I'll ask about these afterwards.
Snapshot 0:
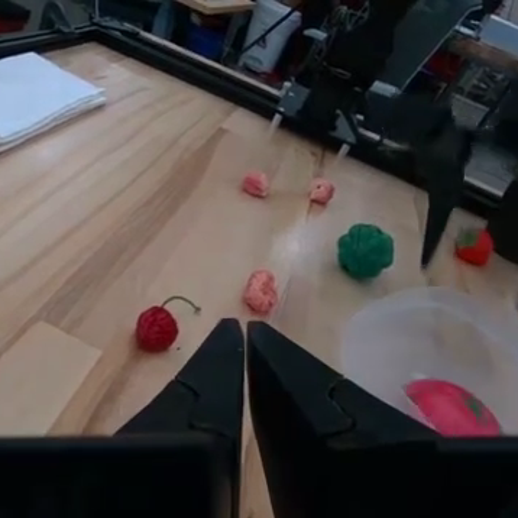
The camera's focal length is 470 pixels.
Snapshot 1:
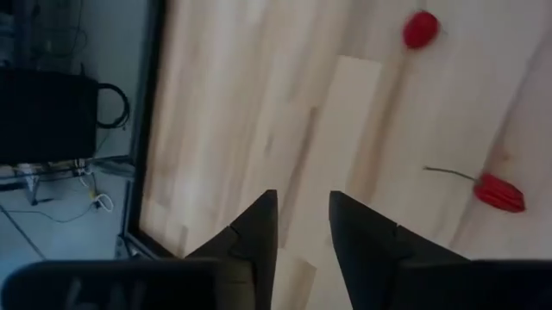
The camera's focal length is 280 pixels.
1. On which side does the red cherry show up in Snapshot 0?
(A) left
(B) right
(A)
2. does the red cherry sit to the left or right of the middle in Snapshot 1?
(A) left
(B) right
(B)
